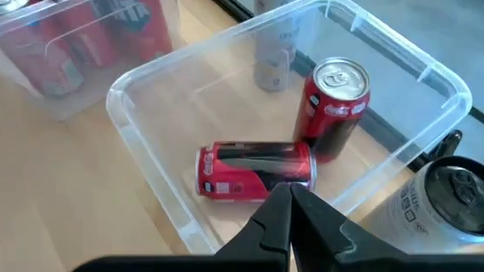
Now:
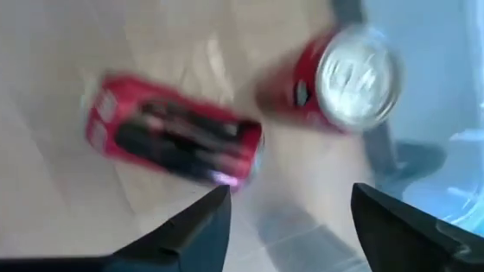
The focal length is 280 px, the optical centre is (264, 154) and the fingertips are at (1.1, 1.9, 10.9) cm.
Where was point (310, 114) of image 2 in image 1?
[325, 109]
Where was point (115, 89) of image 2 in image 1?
[208, 151]
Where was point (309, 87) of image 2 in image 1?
[316, 94]
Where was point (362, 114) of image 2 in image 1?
[355, 94]
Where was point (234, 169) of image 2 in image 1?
[301, 173]
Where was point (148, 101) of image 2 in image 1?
[229, 149]
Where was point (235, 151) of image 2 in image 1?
[296, 161]
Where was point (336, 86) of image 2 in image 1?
[330, 86]
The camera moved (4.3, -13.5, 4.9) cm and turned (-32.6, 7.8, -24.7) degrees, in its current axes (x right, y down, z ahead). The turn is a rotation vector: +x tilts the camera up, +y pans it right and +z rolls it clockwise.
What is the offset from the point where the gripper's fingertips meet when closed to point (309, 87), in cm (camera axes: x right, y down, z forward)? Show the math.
Match in image 1: (316, 94)
Lens distortion: small
Corrected for the turn = (316, 94) rotated by (32.6, -7.8, 24.7) degrees = (355, -78)
Shift in y = -78 - 87 = -165 px
Pixels from centre = -78 - 154 = -232 px
Depth = (focal length * move down - pixels from centre * move ahead) / shift = (280 * (-13.5) - (-232) * 4.9) / (-165) = (-3780 - (-1136.8)) / (-165) = -2643.2 / (-165) = 16.0 cm
Right of the camera = (x - centre x) * depth / focal length = (309 - 264) * 16.0 / 280 = 2.6 cm
Down from the camera = (y - centre y) * depth / focal length = (87 - 154) * 16.0 / 280 = -3.8 cm
From the fingertips = (right, down, depth) - fingertips = (2.6, -3.8, 16.0) - (1.1, 1.9, 10.9) = (1.5, -5.7, 5.1) cm
Would the fingertips close on that exact spot? no
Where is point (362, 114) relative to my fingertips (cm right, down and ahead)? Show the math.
Match in image 1: (355, 94)
Lens distortion: small
Corrected for the turn = (355, 94) rotated by (32.6, -7.8, 24.7) degrees = (395, -52)
Shift in y = -52 - 114 = -166 px
Pixels from centre = -52 - 154 = -206 px
Depth = (focal length * move down - pixels from centre * move ahead) / shift = (280 * (-13.5) - (-206) * 4.9) / (-166) = (-3780 - (-1009.4)) / (-166) = -2770.6 / (-166) = 16.7 cm
Right of the camera = (x - centre x) * depth / focal length = (362 - 264) * 16.7 / 280 = 5.8 cm
Down from the camera = (y - centre y) * depth / focal length = (114 - 154) * 16.7 / 280 = -2.4 cm
From the fingertips = (right, down, depth) - fingertips = (5.8, -2.4, 16.7) - (1.1, 1.9, 10.9) = (4.7, -4.3, 5.8) cm
Would the fingertips close on that exact spot? no
